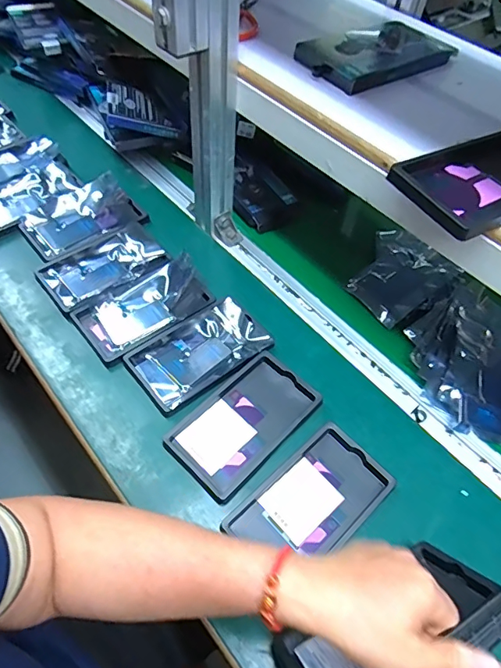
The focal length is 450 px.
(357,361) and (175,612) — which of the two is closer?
(175,612)

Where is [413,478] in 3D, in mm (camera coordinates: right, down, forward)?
(171, 151, 474)

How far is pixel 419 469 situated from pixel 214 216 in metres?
0.421

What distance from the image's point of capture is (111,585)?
0.316 m

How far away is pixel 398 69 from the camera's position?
20.17 inches

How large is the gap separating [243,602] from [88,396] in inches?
11.46

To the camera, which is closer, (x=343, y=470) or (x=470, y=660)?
(x=470, y=660)

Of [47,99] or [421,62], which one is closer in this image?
[421,62]

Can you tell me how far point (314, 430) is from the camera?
0.491 meters

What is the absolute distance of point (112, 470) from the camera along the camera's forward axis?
461mm

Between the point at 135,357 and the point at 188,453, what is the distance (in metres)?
0.134

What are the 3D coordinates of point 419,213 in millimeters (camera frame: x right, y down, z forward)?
(162, -116, 435)

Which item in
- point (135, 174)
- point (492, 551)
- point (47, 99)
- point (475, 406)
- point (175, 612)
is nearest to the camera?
point (175, 612)

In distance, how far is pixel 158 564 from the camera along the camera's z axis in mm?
315

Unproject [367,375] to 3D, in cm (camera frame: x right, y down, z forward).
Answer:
(14.6, 5.2, 56.4)

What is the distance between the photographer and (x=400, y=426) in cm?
51.8

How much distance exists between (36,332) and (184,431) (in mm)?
227

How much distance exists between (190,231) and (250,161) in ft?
0.533

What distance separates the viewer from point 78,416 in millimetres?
493

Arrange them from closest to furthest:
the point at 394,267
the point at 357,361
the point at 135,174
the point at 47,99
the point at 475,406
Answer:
the point at 475,406 → the point at 357,361 → the point at 394,267 → the point at 135,174 → the point at 47,99

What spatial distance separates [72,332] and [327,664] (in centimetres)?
43.4

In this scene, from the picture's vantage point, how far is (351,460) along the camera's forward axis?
47.9cm

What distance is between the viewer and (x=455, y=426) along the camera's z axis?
51.1cm
